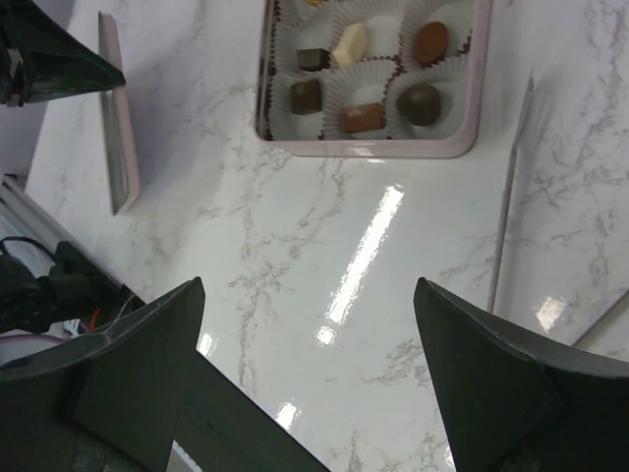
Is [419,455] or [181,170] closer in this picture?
[419,455]

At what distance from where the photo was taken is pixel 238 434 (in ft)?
1.37

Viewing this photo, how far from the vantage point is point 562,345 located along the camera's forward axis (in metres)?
0.09

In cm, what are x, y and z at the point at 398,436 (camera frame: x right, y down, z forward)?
(7.6, 17.6, 33.8)

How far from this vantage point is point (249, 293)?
415 mm

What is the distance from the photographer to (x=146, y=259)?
1.614ft

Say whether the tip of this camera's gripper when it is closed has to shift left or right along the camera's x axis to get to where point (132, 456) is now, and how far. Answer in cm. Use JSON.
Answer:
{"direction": "left", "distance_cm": 4.2}

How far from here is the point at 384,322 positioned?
343mm

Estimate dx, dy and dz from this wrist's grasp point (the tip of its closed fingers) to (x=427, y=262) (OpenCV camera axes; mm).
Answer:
(99, 0, 177)

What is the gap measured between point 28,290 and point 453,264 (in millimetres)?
450

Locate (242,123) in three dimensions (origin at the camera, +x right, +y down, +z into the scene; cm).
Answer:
(-7.7, -12.4, 41.8)

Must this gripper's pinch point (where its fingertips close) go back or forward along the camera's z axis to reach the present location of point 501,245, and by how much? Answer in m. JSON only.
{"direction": "forward", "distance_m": 0.149}

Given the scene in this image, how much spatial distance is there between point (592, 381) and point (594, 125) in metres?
0.28

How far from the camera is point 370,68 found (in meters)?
0.32

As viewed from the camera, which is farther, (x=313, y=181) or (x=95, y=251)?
(x=95, y=251)

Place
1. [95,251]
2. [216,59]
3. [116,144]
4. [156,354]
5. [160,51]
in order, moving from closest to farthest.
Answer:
[156,354]
[116,144]
[216,59]
[160,51]
[95,251]

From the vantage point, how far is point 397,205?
0.34 meters

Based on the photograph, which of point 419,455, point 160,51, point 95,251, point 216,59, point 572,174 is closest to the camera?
point 572,174

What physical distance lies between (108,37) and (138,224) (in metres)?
0.22

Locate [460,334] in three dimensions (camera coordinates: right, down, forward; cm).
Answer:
(4.0, 2.7, 10.5)

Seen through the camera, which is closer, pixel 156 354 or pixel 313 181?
pixel 156 354

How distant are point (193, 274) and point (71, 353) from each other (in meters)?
0.38

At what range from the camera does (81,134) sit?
1.836 ft

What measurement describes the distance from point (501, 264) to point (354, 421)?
195mm

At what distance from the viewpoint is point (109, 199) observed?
0.53 meters

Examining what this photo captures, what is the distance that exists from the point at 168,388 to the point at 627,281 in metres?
0.30

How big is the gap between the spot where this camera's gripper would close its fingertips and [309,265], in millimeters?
231
